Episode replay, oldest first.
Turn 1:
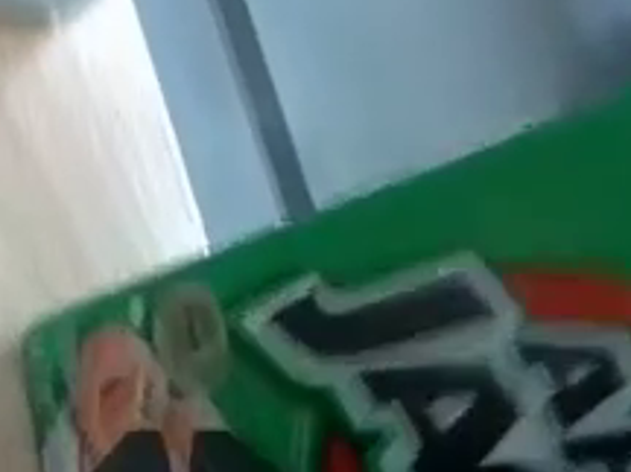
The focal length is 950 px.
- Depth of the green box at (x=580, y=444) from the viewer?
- Approx. 3.3 inches.
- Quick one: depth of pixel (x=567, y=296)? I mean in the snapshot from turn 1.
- Approx. 3.4 inches.
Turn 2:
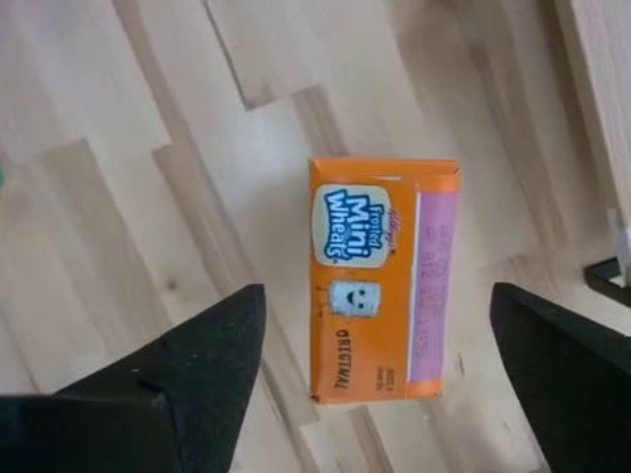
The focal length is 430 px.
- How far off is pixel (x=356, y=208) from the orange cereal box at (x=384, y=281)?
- Approx. 0.8 inches.
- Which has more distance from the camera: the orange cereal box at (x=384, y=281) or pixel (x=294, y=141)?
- Pixel (x=294, y=141).
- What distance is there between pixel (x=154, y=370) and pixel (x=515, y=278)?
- Approx. 8.7 inches.
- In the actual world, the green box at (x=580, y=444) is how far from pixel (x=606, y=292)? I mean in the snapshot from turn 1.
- Approx. 0.5 inches.
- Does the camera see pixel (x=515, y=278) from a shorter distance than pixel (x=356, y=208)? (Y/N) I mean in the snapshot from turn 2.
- N.
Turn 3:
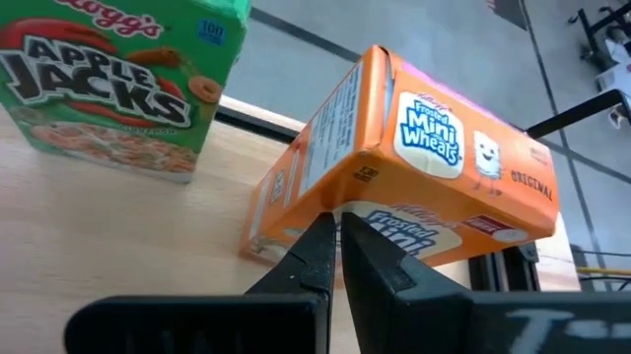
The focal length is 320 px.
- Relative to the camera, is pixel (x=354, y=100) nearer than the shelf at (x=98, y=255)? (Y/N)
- Y.
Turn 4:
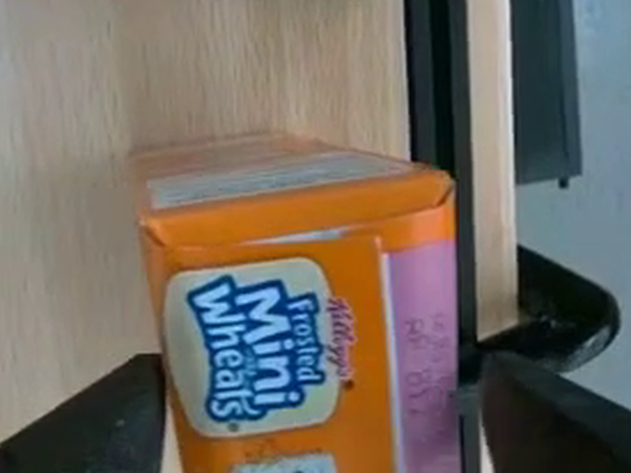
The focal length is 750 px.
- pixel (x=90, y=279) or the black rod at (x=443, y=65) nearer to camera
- Pixel (x=90, y=279).
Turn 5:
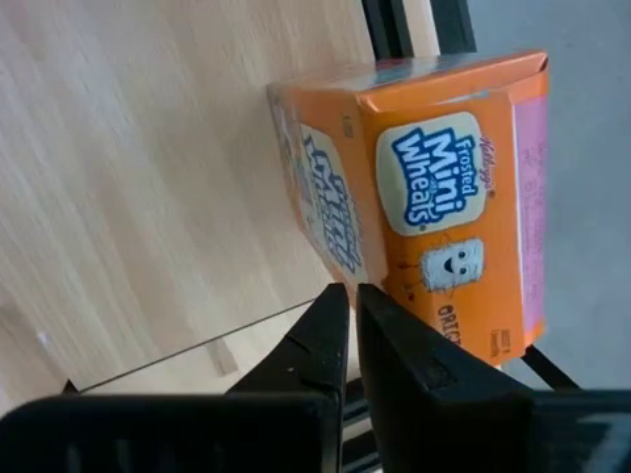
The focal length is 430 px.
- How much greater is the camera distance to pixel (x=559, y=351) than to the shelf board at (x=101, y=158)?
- Approx. 54.2 inches.
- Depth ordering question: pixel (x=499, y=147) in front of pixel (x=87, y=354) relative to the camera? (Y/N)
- Y.
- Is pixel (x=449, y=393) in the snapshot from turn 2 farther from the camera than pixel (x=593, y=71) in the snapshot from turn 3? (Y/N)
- N.
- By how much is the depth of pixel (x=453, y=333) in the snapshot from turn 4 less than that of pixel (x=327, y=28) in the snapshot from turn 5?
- 3.2 inches.
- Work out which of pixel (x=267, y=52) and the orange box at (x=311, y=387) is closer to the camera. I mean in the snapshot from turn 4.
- The orange box at (x=311, y=387).
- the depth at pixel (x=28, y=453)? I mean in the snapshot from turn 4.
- Approx. 2.8 inches.
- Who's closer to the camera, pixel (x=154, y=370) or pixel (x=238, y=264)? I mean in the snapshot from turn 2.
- Pixel (x=154, y=370).
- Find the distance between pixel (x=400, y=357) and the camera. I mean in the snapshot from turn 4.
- Approx. 4.0 inches.
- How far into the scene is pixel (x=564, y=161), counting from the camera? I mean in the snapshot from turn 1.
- Approx. 3.4 inches.
